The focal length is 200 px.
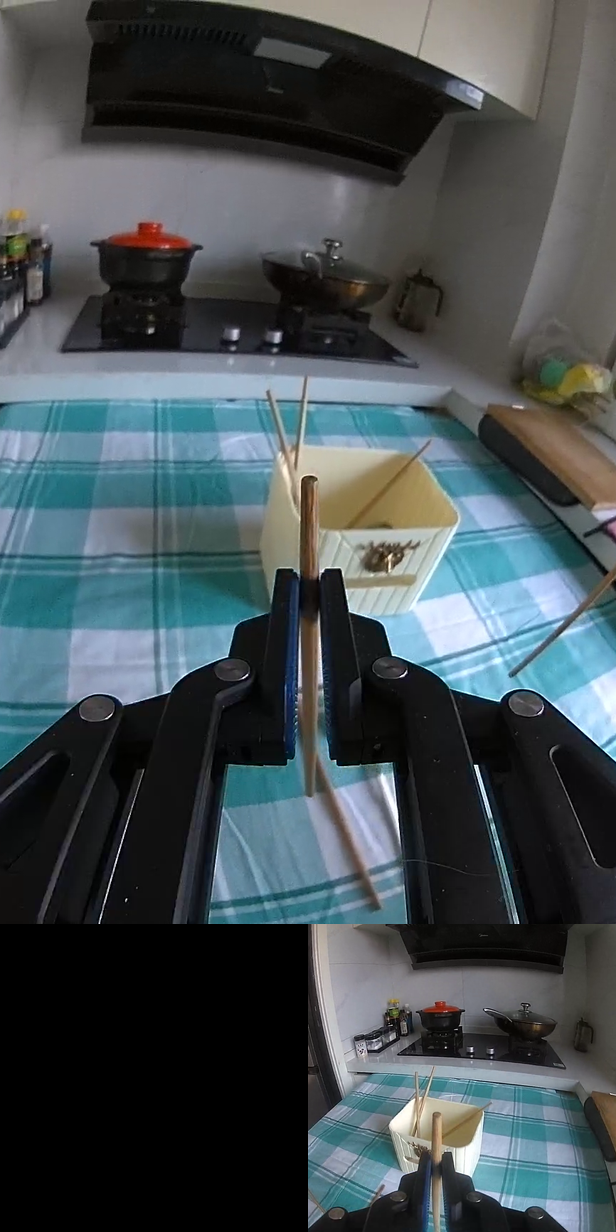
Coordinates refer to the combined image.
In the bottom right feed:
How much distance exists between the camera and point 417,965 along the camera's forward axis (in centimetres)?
107.9

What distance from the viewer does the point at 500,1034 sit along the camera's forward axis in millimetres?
1257

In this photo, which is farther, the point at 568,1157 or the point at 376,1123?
the point at 376,1123

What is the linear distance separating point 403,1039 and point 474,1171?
0.948 metres

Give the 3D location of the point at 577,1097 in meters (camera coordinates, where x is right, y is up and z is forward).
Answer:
(0.445, -0.062, 0.679)

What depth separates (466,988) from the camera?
1183 mm

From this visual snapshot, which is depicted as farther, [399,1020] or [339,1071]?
[399,1020]

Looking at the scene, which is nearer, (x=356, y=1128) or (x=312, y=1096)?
(x=356, y=1128)

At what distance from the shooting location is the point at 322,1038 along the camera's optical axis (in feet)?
2.484

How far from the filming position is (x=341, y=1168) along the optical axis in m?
0.385

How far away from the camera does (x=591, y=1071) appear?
0.770 metres

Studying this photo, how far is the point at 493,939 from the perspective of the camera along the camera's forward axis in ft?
2.879

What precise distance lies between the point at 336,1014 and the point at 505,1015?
2.520ft

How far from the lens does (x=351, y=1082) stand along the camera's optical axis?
0.918 meters

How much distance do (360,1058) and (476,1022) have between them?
0.736 metres

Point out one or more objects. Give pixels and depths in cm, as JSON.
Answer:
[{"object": "red-lidded pot", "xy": [440, 1014], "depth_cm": 94.0}, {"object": "holder", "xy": [471, 1154], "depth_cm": 33.8}, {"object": "wok", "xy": [523, 1022], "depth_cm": 82.1}]

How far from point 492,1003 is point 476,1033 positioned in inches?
8.90

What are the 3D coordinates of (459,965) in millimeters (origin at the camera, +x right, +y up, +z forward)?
(7, 709, 1127)
